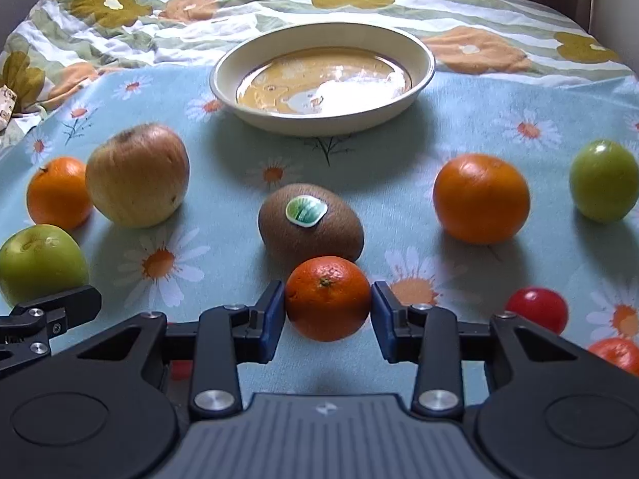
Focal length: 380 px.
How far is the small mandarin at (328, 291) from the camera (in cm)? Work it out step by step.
Physical size ≈ 3.0 cm
Endpoints: (328, 256), (328, 341)
Apparent size = 341 − 256 = 85 px
Depth = focal length × physical size ÷ apparent size = 380 × 3.0 ÷ 85 = 13.4 cm
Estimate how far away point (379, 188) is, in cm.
25.3
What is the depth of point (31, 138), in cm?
31.1
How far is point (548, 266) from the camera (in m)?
0.20
